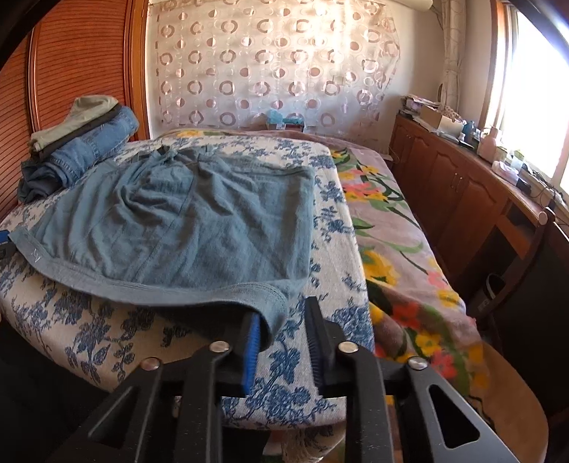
Q1. Between the spot at pixel column 448, row 116 and the spot at pixel column 270, row 90, what's closest to the camera?
A1. The spot at pixel column 448, row 116 is closer to the camera.

Q2. Taking depth into account, what's the distance between the spot at pixel column 448, row 116 and the spot at pixel column 328, row 144?
A2. Estimated: 3.5 feet.

Q3. Tell which is farther away: the spot at pixel column 248, row 235 or the spot at pixel column 236, row 74.
A3. The spot at pixel column 236, row 74 is further away.

Q4. Depth reading at the spot at pixel column 293, row 92?
A4. The depth is 6.2 feet.

Q5. Compare the depth of the spot at pixel column 328, row 144 and the spot at pixel column 223, row 123; which is closer to the camera?
A5. The spot at pixel column 328, row 144, it seems.

Q6. Find the real distance, not the image one, between the spot at pixel column 293, row 92 and the spot at pixel column 248, row 235.
A6. The distance is about 6.9 feet.

Q7. Measure the spot at pixel column 236, row 74 to the spot at pixel column 223, row 123, straight line.
A7. Roughly 1.7 feet.

